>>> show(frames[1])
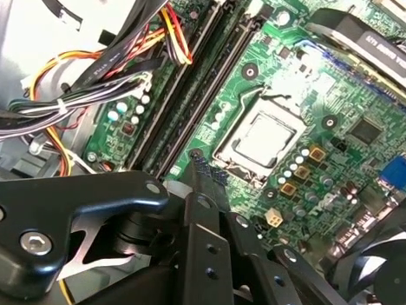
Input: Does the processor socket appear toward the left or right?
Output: right
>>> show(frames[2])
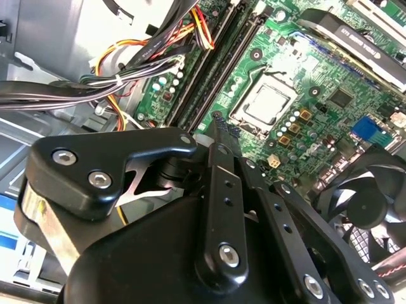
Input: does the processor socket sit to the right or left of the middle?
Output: right
